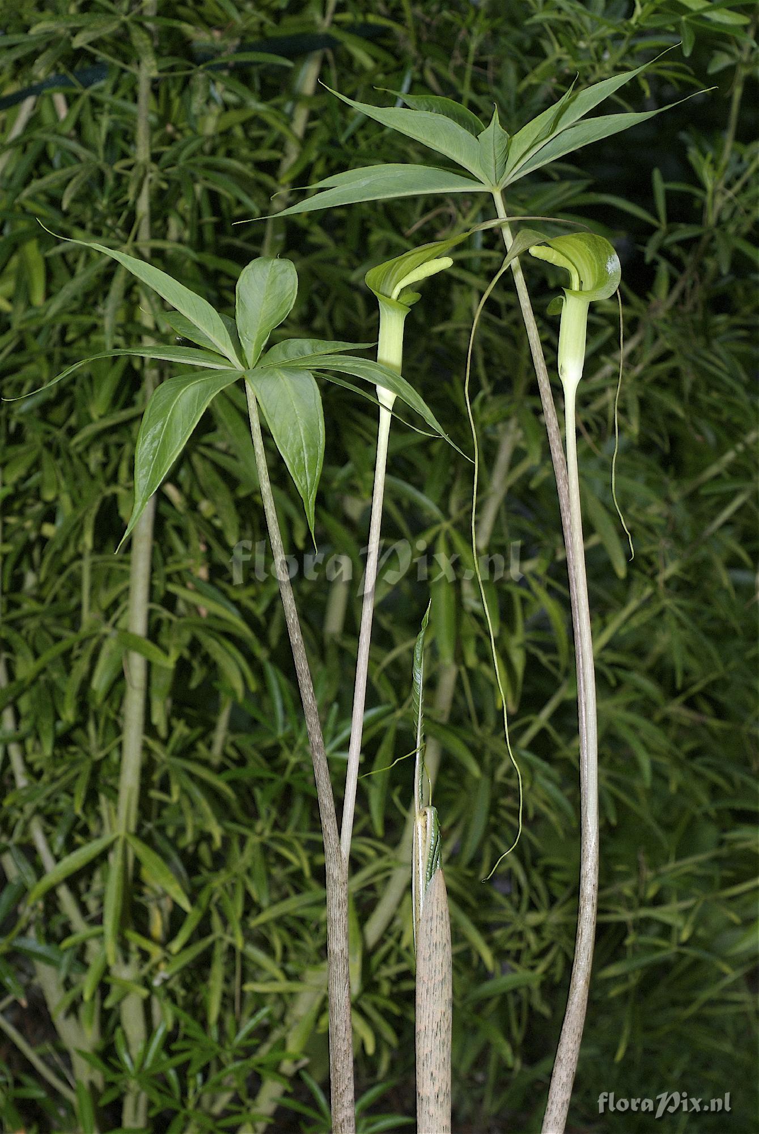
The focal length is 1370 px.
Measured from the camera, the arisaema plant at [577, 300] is 92.6 cm away.
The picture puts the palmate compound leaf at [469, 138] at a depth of 92.8 cm.
